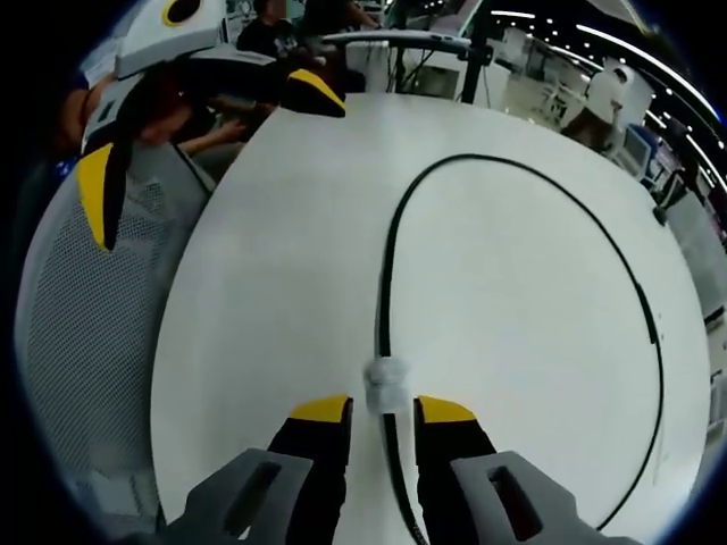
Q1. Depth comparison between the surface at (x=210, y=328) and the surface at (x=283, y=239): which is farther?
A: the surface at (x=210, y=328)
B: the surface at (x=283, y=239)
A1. B

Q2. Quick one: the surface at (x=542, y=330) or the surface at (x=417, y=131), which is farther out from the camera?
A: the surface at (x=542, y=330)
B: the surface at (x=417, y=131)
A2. B

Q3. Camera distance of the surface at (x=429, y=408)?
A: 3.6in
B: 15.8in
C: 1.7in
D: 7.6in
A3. A

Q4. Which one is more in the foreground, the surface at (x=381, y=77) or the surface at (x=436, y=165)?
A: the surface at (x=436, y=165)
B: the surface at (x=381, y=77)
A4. A

